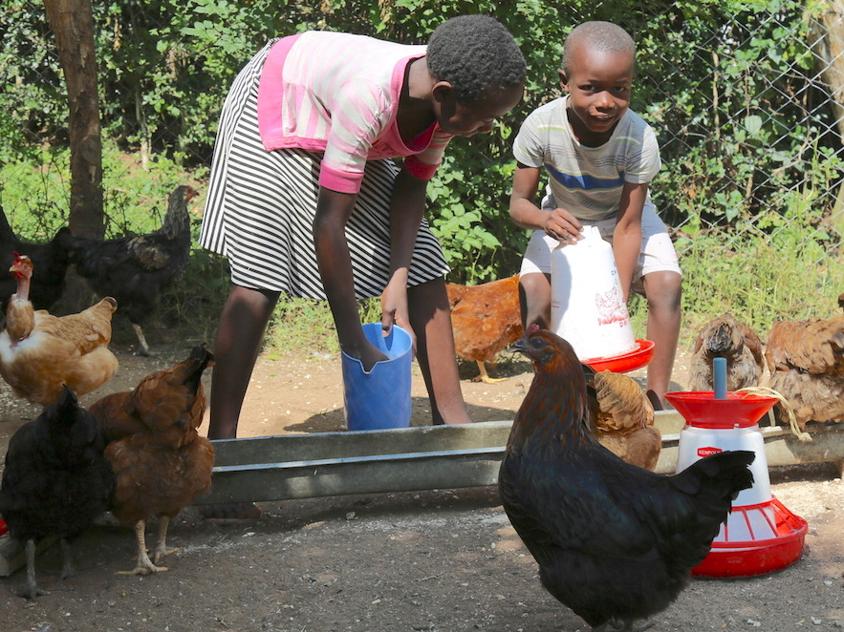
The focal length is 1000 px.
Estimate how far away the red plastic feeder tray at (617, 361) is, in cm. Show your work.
Edge pixels: (592, 369), (654, 343)
Physical size ≈ 27.2 cm
Size in the image = √((654 − 592)² + (369 − 343)²) = 67 px
Distance = focal length × physical size ÷ size in the image = 1000 × 27.2 ÷ 67 = 406.0 cm
